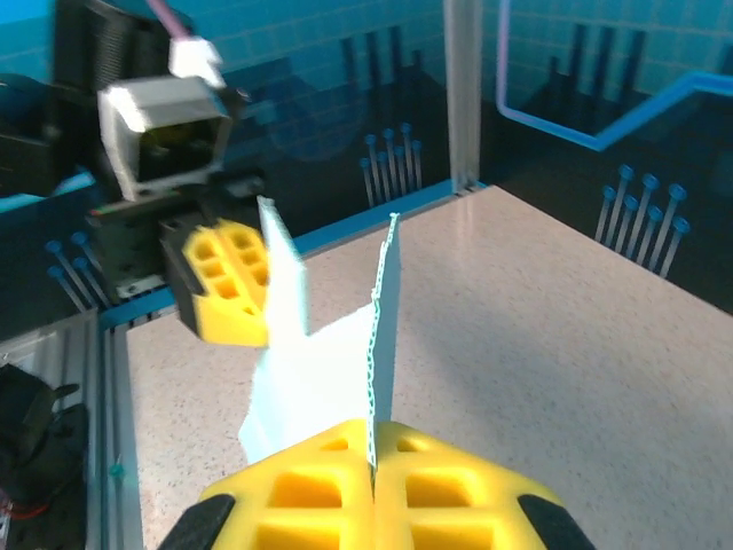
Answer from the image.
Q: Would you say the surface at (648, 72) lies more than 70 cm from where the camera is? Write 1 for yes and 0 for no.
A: 0
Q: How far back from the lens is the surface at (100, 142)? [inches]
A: Roughly 11.0 in from the viewpoint.
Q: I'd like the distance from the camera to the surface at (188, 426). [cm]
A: Roughly 53.1 cm from the viewpoint.
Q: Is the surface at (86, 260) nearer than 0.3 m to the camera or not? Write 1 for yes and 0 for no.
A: 0
